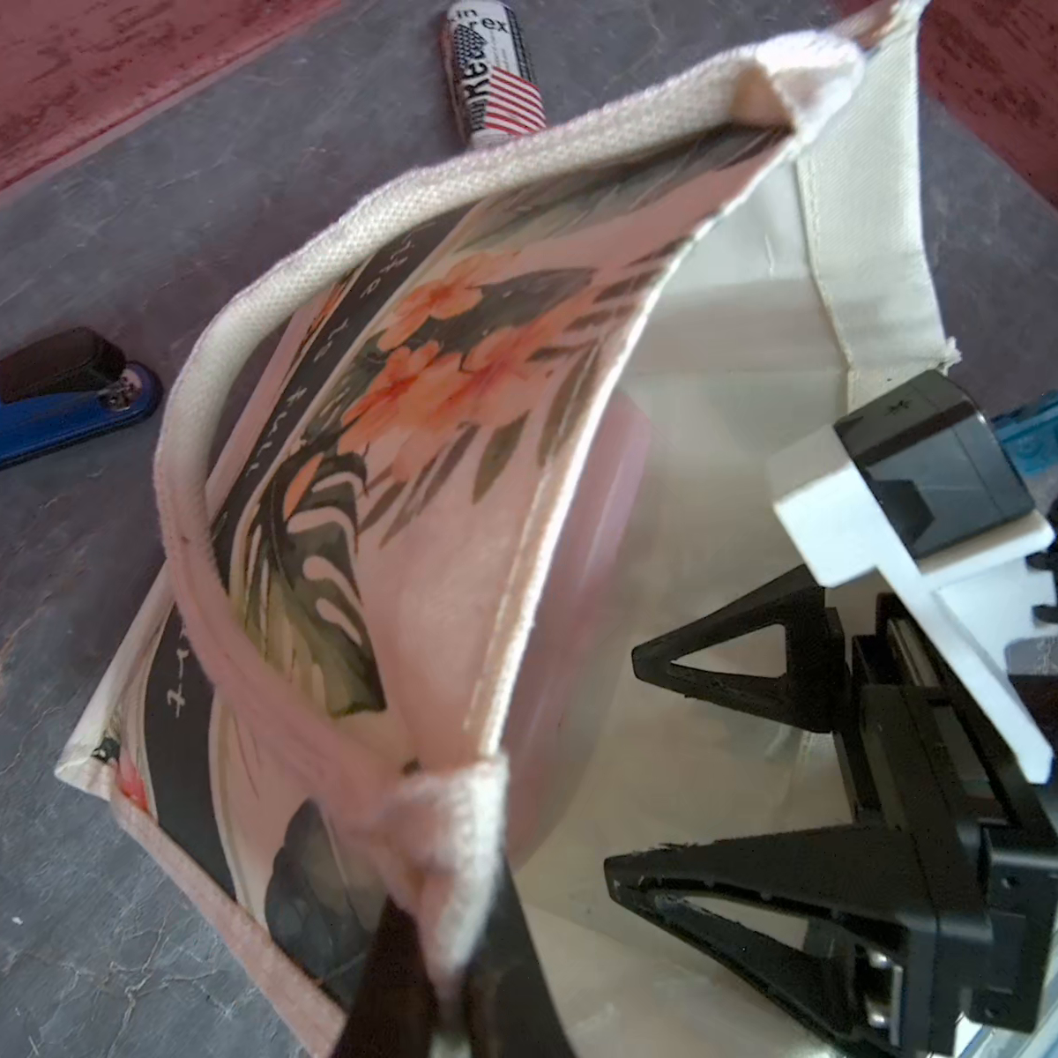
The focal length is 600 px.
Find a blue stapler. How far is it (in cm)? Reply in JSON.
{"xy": [63, 391], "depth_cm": 35.0}
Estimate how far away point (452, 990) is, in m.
0.067
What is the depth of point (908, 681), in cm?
19.0
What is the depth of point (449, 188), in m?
0.145
